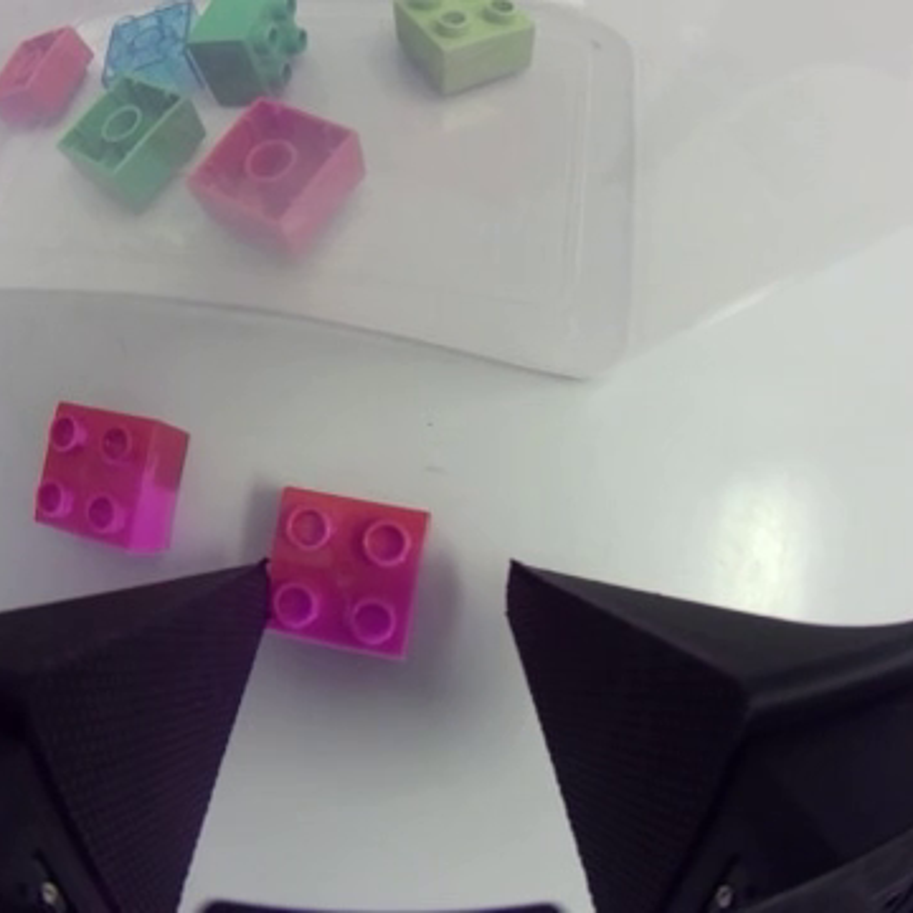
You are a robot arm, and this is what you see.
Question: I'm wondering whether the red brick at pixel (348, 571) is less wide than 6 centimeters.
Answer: Yes.

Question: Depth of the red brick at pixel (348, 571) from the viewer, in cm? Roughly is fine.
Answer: 11 centimeters.

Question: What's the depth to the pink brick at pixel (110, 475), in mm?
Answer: 123 millimeters.

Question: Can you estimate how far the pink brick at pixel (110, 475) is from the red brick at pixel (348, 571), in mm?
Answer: 60 millimeters.

